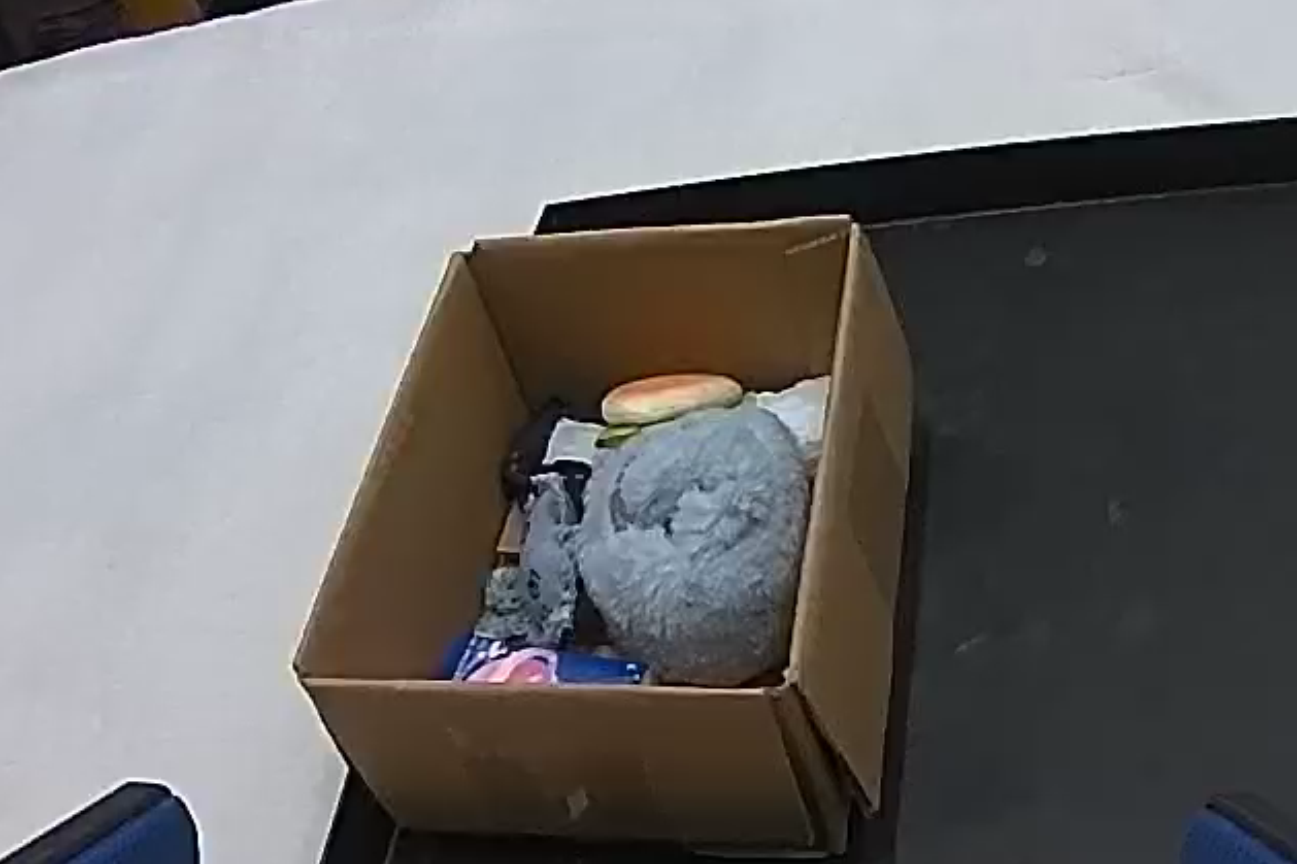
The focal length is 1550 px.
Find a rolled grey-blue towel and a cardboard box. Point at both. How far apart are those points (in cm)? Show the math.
Rolled grey-blue towel: pixel (702, 547), depth ≈ 45.9 cm
Cardboard box: pixel (619, 741), depth ≈ 41.3 cm
Difference across the image ≈ 5.5 cm
Depth difference = 45.9 − 41.3 = 4.6 cm
Distance = √(difference across the image² + depth difference²) = √(5.5² + 4.6²) = 7.2 cm
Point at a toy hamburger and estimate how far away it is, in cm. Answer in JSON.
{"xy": [675, 403], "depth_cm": 52.6}
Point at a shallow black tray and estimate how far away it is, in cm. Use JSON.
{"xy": [1258, 514], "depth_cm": 48.9}
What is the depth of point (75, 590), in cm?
63.2
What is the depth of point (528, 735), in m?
0.421
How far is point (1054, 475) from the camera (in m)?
0.527
